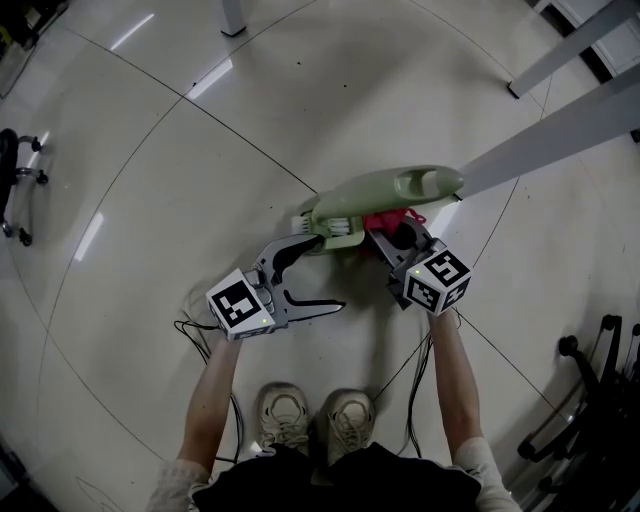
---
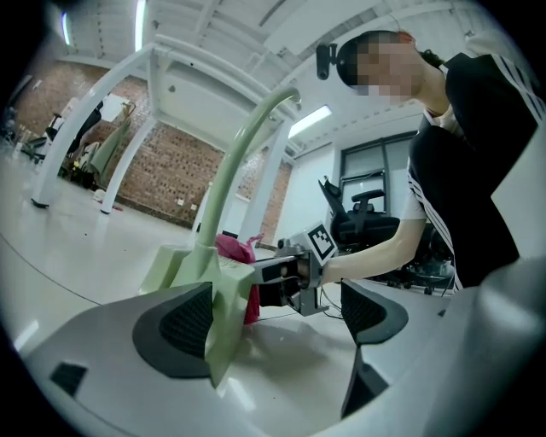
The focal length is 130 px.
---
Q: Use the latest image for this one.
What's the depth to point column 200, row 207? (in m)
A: Somewhere near 1.8 metres.
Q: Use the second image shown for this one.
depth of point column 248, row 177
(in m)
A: Roughly 2.8 metres from the viewpoint.
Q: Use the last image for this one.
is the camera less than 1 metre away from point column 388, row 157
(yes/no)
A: no
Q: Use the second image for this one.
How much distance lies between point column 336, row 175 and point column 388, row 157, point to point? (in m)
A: approx 1.1 metres
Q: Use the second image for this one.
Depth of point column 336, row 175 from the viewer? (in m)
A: 2.5 metres or so.
